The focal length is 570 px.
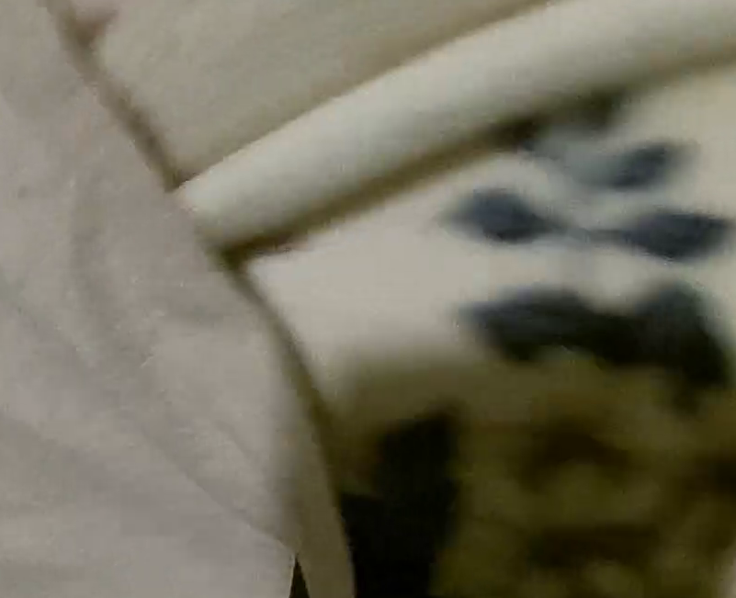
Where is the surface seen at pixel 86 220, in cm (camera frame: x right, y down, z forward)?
(-5.6, -1.8, 10.4)

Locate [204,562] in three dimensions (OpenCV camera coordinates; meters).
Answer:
(-0.037, 0.058, 0.113)

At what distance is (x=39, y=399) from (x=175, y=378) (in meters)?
0.048

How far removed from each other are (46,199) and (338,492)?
86 millimetres

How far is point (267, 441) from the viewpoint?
0.312 feet

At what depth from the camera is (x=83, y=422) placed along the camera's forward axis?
115 mm

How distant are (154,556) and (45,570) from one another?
47 millimetres

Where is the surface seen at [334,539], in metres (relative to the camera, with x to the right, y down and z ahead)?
(-0.006, 0.041, 0.092)

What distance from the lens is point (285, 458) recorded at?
0.309 feet

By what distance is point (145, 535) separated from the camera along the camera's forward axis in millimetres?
116

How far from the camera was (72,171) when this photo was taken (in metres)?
0.104

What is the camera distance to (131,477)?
114mm

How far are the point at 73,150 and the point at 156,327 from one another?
1.70 inches

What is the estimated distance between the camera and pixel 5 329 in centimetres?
11.9

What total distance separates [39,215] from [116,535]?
0.257ft

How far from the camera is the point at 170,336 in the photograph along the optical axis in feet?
0.325

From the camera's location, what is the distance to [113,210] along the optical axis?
0.102 m
